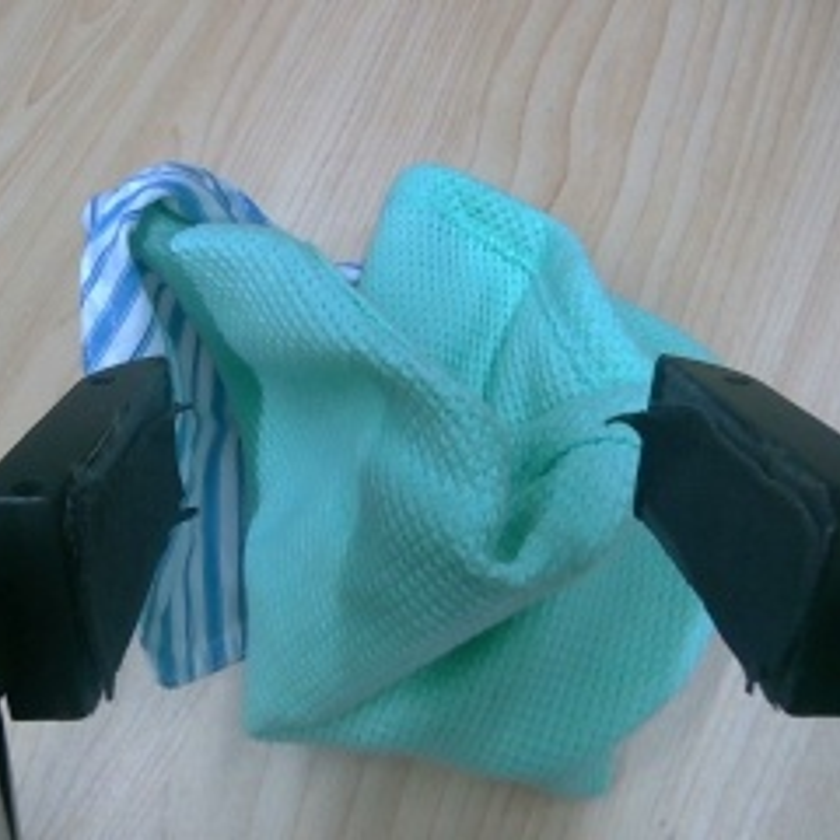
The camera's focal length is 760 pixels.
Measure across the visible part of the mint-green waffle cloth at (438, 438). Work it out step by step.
True span ≈ 13.8 cm
Endpoints: (399, 179), (490, 774)
Span in pixels = √((490 - 399)² + (774 - 179)²) = 602 px
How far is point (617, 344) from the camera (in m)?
0.15
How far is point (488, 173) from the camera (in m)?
0.22
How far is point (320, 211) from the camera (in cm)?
22.7
